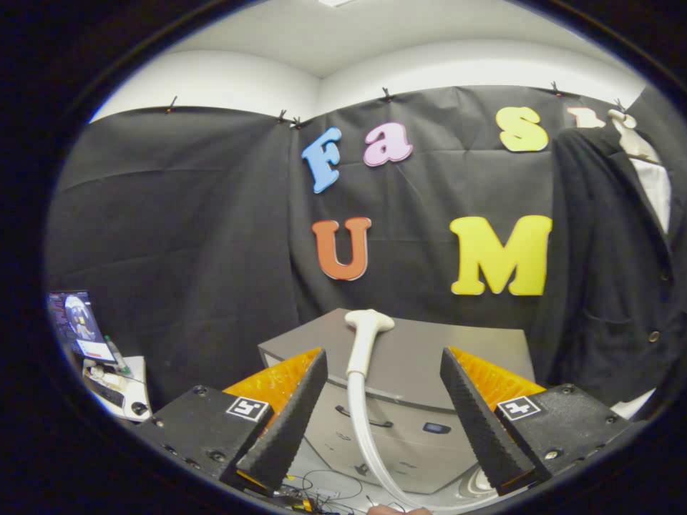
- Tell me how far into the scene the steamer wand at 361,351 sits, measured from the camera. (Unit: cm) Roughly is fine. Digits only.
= 36
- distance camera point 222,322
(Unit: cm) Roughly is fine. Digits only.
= 84
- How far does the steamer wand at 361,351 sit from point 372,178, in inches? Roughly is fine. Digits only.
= 30
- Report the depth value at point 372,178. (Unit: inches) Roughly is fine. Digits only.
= 35
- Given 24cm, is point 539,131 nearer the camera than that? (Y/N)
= N
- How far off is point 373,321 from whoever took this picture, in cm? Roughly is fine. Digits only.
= 47
